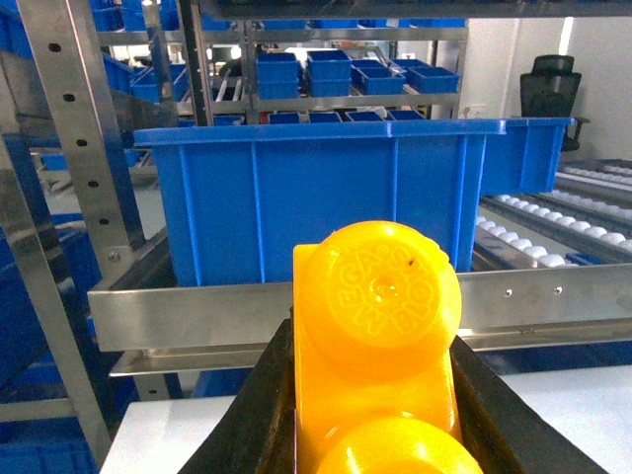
The camera is separated from the steel shelf rail near (x=237, y=314) by 42cm.
The segment joining the yellow block near (x=380, y=346) and the spot at (x=274, y=303) has a length of 36cm.
Along the camera's viewing axis, the spot at (x=315, y=166) is 38cm out.
The depth of the spot at (x=205, y=93) exceeds that of the yellow block near (x=380, y=346) by 95cm.
The blue bin near (x=326, y=189) and the steel shelf rail near (x=237, y=314) are 16cm apart.
The camera sees the blue bin near (x=326, y=189) at a depth of 39cm.
